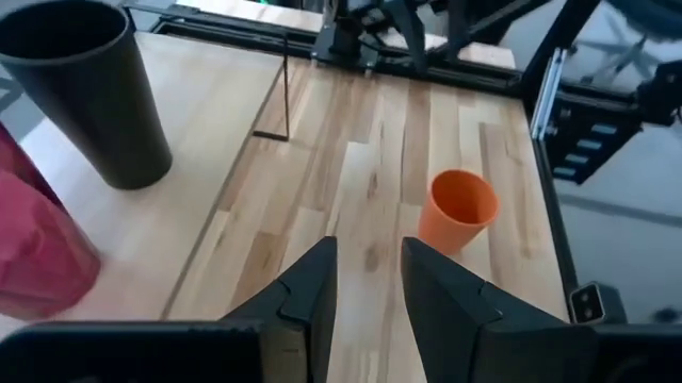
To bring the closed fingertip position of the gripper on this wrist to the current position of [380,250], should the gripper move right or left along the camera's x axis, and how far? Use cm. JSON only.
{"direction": "right", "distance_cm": 3.9}

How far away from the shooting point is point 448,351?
0.07 meters

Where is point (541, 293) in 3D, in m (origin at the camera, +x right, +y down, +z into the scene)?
(0.257, 0.128, 0.443)

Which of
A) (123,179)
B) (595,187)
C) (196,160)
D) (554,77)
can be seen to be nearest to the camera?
(123,179)

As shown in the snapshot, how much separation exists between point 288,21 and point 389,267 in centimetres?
60.2

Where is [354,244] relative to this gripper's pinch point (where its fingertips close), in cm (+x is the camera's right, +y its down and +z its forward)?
(0.4, 4.7, 34.8)

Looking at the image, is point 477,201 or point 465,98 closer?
point 477,201

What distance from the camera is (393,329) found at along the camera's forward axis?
15.60 inches

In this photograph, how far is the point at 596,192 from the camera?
186.8cm

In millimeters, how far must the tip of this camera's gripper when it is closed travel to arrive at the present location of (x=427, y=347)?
34

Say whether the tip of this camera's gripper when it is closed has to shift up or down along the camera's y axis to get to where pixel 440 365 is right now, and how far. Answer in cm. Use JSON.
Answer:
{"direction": "down", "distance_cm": 1.9}

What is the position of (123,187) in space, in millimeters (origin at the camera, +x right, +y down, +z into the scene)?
(-189, -6, 293)

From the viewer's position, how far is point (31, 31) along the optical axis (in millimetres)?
225

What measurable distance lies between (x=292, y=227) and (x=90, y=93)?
286 mm

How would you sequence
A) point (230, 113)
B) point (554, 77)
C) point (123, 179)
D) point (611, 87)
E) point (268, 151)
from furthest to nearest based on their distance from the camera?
point (611, 87) > point (554, 77) > point (268, 151) > point (230, 113) > point (123, 179)

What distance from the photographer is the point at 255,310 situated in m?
0.06

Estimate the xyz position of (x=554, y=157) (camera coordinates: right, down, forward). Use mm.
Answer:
(483, -84, 783)

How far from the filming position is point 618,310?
0.38 m

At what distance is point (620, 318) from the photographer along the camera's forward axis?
37.4 centimetres

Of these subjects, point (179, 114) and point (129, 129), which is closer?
point (129, 129)

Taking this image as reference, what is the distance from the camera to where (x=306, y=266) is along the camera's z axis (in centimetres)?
8.2

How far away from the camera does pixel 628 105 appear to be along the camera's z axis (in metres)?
0.69

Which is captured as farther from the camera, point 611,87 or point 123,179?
point 611,87

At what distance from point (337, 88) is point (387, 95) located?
3.77 inches

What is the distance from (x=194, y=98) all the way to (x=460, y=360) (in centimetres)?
38.6

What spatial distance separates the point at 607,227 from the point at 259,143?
191.4cm

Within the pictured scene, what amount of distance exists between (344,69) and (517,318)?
0.69 metres
